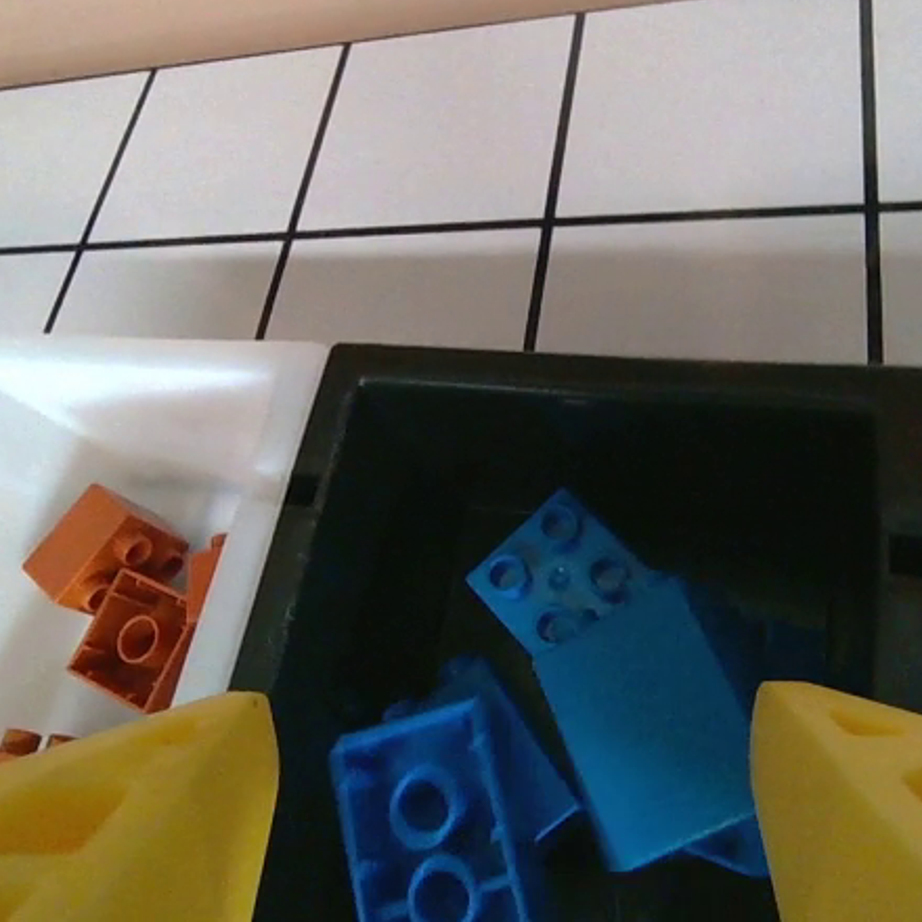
Which sideways direction should the gripper take to line up with the translucent blue lego at (432, 853)?
Left.
Assuming the translucent blue lego at (432, 853) stays put, should the blue brick at (646, 703) be carried down or up in the picture to reach it?
Down.
Which way along the image's horizontal axis does the translucent blue lego at (432, 853) need to go to meet the black container at (776, 487)? Reply with left or right.
Right.
To line up with the blue brick at (646, 703), does the gripper go right or left?
Right.
